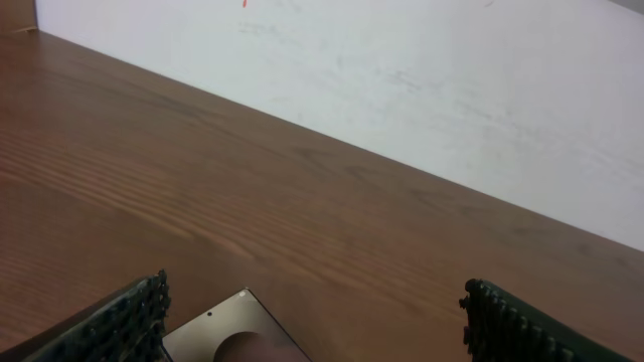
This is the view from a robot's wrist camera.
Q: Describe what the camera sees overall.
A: A mostly bare brown wood-grain surface fills much of the view, with a plain white wall or panel behind it. Two ridged gripper jaws reach in from the lower corners, and part of a flat metallic piece shows between them at the bottom edge.
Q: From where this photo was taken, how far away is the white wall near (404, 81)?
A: That's 0.565 m.
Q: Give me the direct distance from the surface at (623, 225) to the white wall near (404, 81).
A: Approximately 0.554 m.
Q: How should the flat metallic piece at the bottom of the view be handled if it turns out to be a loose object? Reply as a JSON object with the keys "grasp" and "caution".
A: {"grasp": "hold it by opposite edges", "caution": "only part of it is in view and it may belong to the gripper, so check that it is loose before grasping"}
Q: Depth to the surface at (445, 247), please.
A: The surface at (445, 247) sits about 0.449 m away.
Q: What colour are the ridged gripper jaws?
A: Black
